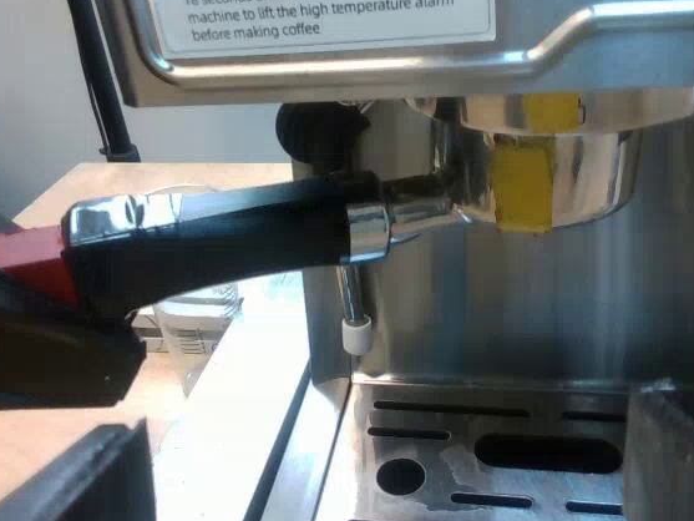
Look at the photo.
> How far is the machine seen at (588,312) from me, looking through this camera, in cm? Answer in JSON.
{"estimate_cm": 31}
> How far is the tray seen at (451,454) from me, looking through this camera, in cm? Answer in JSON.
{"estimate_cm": 30}
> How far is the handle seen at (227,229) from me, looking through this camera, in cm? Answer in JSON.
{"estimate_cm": 20}
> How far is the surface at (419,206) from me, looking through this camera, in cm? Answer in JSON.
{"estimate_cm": 22}
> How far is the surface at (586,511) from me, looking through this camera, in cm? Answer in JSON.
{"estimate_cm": 27}
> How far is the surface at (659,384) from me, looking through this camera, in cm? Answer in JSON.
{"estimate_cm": 32}
